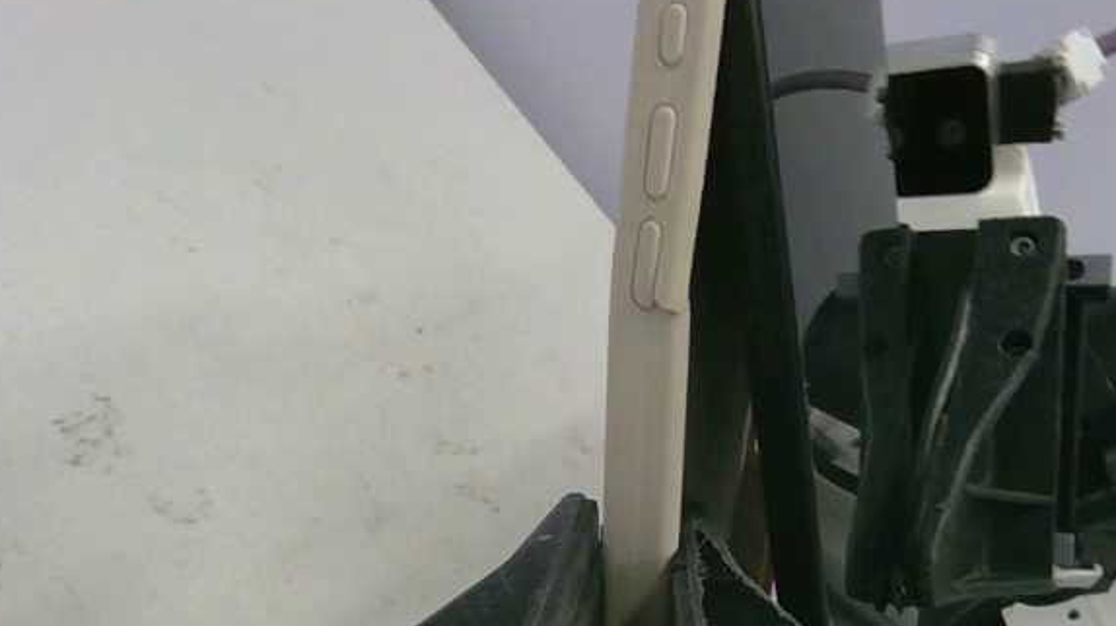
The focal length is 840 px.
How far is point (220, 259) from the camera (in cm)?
43.9
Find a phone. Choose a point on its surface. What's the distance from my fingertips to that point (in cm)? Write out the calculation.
Where the fingertips would meet: at (637, 514), depth ≈ 14.9 cm
Phone: at (679, 0), depth ≈ 10.2 cm
Ahead = object depth - fingertip depth = 10.2 - 14.9 = -4.7 cm
Right of the fingertips ≈ 0.7 cm
Down from the fingertips ≈ -6.8 cm
Distance = √(ahead² + right² + down²) = √((-4.7)² + 0.7² + (-6.8)²) = 8.3 cm
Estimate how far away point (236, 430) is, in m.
0.390
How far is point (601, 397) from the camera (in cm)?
61.3
